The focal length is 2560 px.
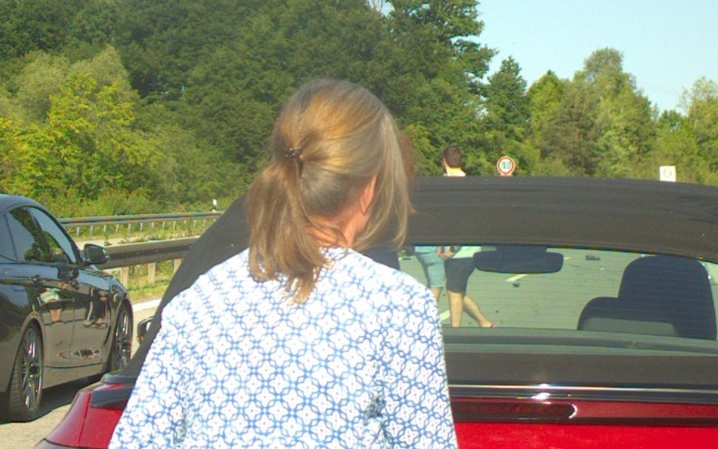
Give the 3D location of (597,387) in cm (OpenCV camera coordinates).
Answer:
(40, 27, 437)

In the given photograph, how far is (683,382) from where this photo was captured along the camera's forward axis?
427 centimetres

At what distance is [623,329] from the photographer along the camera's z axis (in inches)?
165

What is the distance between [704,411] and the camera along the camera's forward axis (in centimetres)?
416

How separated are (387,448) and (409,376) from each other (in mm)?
107

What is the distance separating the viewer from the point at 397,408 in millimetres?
3628

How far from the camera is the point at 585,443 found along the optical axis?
4.14 metres

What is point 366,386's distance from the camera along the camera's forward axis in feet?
11.8

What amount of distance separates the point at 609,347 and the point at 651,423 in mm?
153

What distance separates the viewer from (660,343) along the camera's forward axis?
4.74 m

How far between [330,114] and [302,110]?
10 centimetres

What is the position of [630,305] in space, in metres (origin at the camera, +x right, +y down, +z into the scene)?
(0.42, 0.12, 3.98)

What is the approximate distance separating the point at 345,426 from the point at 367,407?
0.13ft

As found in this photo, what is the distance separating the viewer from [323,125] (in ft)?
12.1

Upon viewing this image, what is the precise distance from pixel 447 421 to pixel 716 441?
0.53 meters

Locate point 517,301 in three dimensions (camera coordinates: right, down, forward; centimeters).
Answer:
(24, 11, 383)

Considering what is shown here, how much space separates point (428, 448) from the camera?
3.66 m
